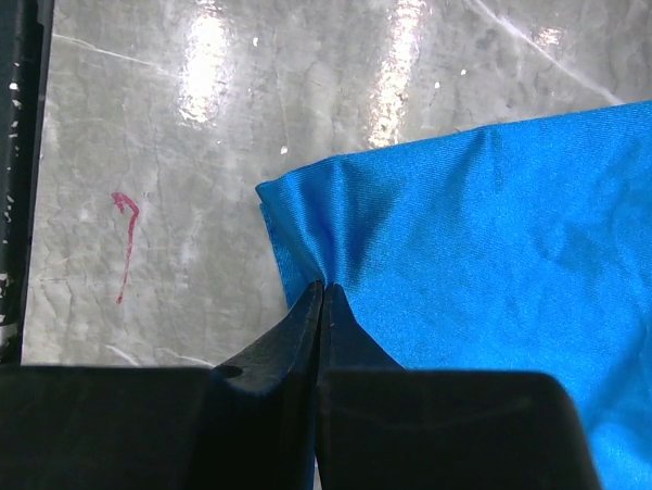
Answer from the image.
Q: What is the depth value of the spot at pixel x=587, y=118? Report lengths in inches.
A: 6.1 inches
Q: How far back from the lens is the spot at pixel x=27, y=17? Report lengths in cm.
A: 13.8 centimeters
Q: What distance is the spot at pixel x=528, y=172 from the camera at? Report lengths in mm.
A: 156 millimeters
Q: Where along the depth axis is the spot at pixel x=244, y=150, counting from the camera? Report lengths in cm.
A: 15.2 centimeters
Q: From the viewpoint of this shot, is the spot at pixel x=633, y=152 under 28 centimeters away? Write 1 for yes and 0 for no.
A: 1
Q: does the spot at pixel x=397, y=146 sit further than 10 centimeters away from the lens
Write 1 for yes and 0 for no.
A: 1
